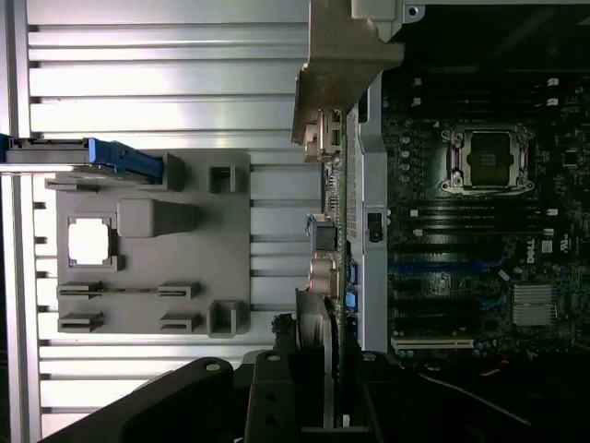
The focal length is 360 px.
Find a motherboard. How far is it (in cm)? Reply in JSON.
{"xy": [489, 151], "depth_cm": 38.9}
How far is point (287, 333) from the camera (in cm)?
13.3
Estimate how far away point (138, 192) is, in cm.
40.7
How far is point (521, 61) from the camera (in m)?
0.358
